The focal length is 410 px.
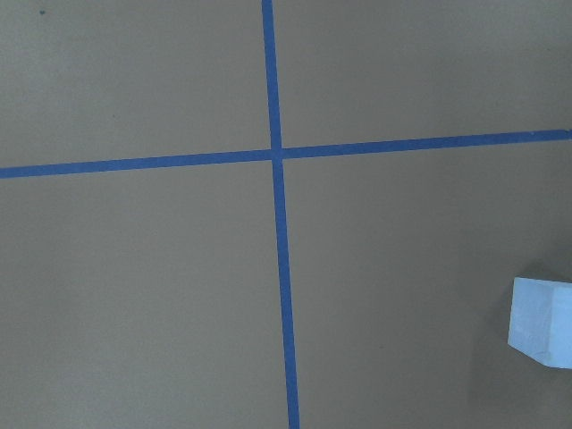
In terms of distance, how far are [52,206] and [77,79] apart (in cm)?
12.3

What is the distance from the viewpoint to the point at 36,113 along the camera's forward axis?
396 millimetres

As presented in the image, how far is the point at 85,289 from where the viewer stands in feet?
1.287

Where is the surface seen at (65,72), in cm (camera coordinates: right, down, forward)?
(-21.1, -13.7, 39.6)

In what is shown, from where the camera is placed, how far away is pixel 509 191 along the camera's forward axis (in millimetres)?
382

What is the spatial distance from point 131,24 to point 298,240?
0.259 meters

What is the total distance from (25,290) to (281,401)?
265mm

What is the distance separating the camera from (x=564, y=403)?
378mm

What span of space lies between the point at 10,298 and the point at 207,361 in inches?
7.82

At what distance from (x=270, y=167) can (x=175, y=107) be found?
10.6 cm

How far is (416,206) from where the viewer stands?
38.4 centimetres

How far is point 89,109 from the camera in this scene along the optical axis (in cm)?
39.4

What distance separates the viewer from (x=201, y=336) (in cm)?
38.8

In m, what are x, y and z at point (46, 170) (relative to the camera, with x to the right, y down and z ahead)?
(-0.228, -0.044, 0.395)

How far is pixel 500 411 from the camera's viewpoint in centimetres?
38.0

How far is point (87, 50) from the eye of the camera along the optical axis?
0.395 metres

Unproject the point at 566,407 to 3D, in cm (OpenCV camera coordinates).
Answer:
(25.8, 17.6, 37.8)

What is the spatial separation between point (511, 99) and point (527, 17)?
3.10 inches
